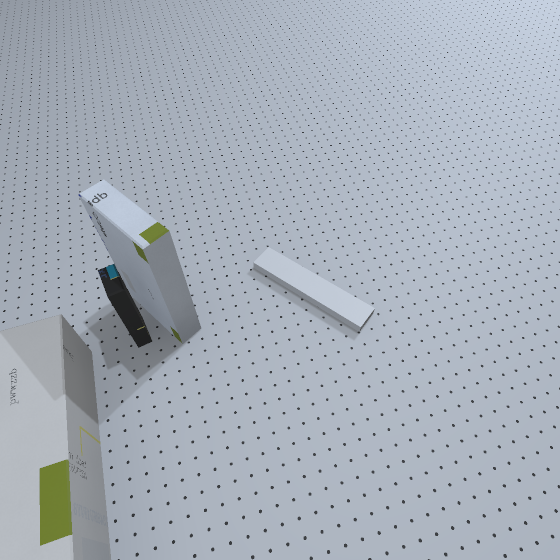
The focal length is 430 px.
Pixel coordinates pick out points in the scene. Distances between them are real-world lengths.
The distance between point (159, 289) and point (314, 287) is 4 inches.
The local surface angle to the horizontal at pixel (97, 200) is 1 deg.
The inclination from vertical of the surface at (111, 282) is 90 deg.
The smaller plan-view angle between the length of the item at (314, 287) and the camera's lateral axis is 37 deg.
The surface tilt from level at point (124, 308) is 90 deg.
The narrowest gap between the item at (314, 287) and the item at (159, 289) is 2 inches.
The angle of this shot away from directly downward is 36 deg.
